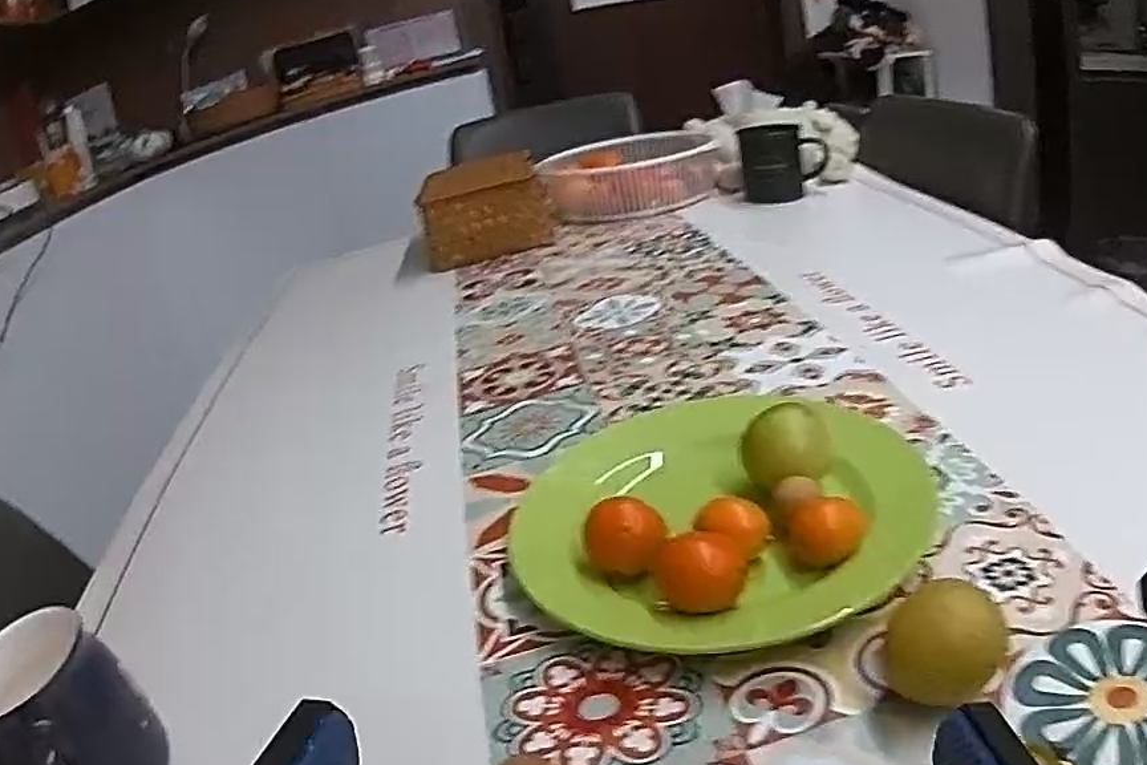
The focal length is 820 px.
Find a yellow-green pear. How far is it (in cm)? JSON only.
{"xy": [944, 642], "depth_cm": 28.3}
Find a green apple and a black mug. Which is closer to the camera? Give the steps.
Green apple: pixel (785, 442), depth ≈ 41.2 cm
Black mug: pixel (778, 161), depth ≈ 97.2 cm
Compare the depths: 41.2 < 97.2
Closer: green apple
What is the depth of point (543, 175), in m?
1.062
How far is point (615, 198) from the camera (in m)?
1.027
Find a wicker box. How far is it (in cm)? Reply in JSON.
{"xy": [486, 207], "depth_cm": 95.1}
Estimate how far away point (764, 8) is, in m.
2.263
